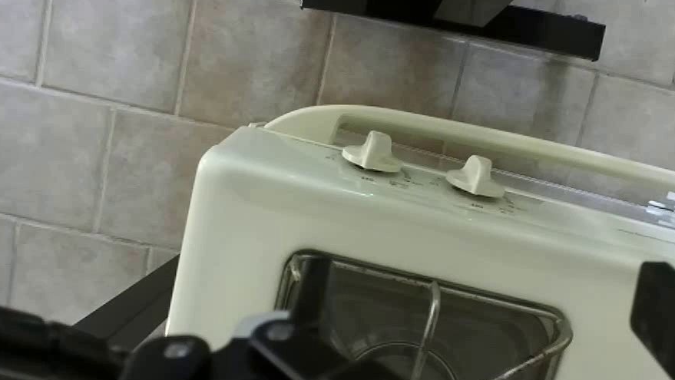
So how far is the spot at pixel 432,176 from the spot at pixel 315,292? Answer in inches. Roughly is fine.
=> 14 inches
Depth of the spot at pixel 432,176 from the viewer? Answer in inches. Roughly is fine.
=> 19 inches
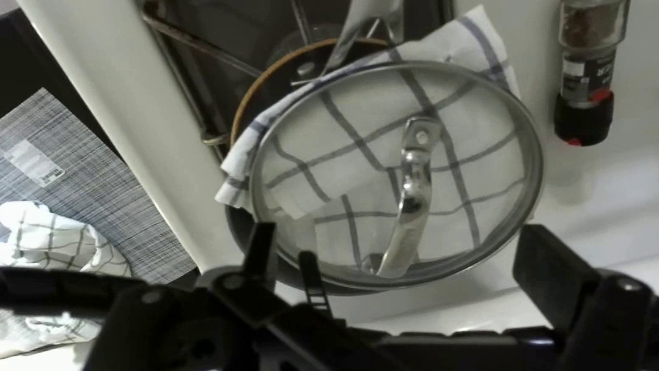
So how far is the spot at pixel 474,178 from the spot at pixel 409,282? Answer in inches. Roughly is fine.
=> 3 inches
Depth of the spot at pixel 409,282 from the viewer? Answer in inches. Roughly is fine.
=> 12 inches
